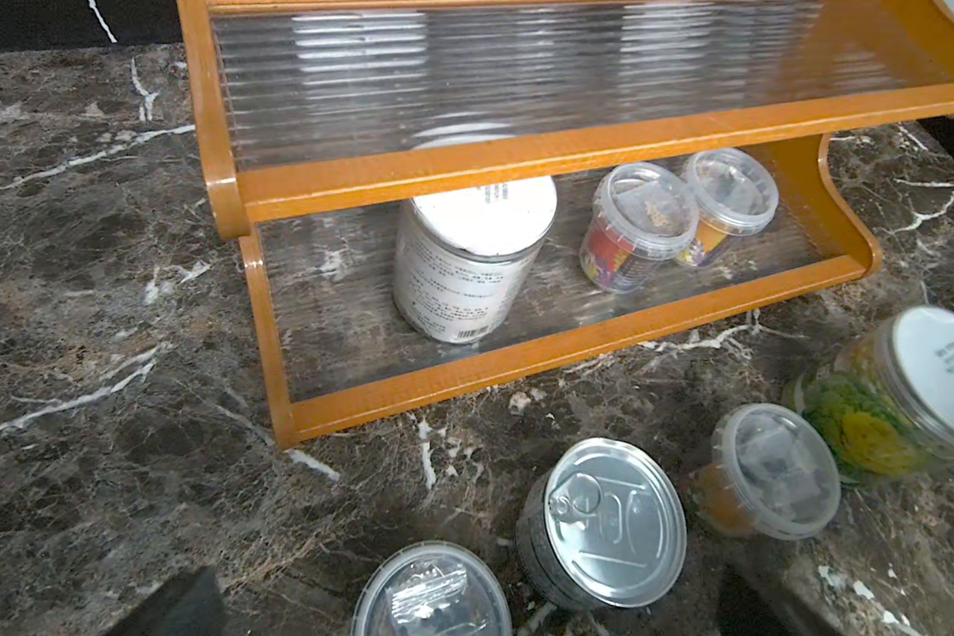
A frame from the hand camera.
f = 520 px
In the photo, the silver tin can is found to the right of the gripper.
